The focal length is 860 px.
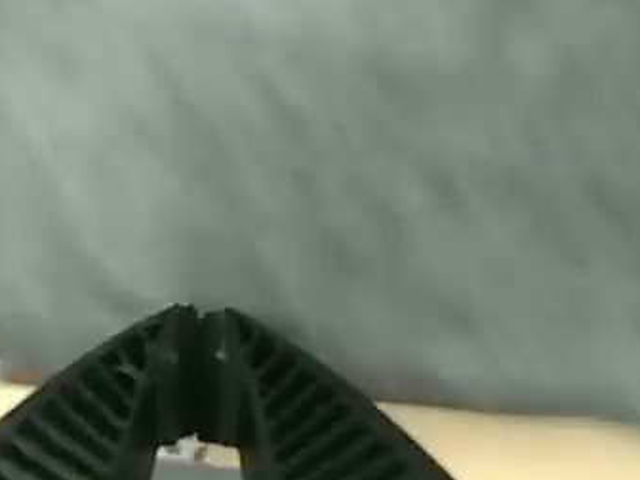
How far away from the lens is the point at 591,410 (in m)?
0.123

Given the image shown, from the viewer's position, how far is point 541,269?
0.116 metres

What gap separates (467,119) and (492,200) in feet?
0.037

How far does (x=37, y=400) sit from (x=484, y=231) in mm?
60

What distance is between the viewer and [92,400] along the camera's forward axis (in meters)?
0.102

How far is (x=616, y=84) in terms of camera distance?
4.28 inches

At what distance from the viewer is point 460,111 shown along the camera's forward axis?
0.110 meters

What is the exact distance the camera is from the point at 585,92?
10.9cm

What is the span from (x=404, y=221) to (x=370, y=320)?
0.015 meters

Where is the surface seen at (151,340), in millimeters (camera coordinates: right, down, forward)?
(-23, 13, 115)

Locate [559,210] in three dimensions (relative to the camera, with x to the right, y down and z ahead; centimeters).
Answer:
(3.1, -0.4, 11.4)

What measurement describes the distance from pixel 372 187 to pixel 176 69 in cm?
3.0

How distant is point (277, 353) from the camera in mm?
112

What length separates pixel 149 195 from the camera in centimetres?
11.4

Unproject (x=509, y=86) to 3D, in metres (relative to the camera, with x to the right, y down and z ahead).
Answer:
(0.024, -0.019, 0.109)

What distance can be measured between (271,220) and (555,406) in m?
0.047

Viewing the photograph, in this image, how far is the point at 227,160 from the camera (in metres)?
0.112

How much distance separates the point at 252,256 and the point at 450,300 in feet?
0.090
